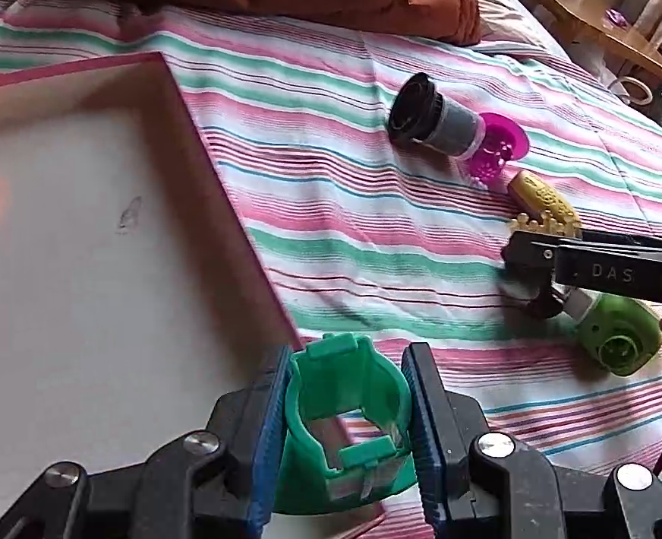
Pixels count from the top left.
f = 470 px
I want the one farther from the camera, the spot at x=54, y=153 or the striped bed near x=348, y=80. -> striped bed near x=348, y=80
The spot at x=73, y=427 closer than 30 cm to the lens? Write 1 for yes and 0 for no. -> 1
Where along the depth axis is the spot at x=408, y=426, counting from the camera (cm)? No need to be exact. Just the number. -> 10
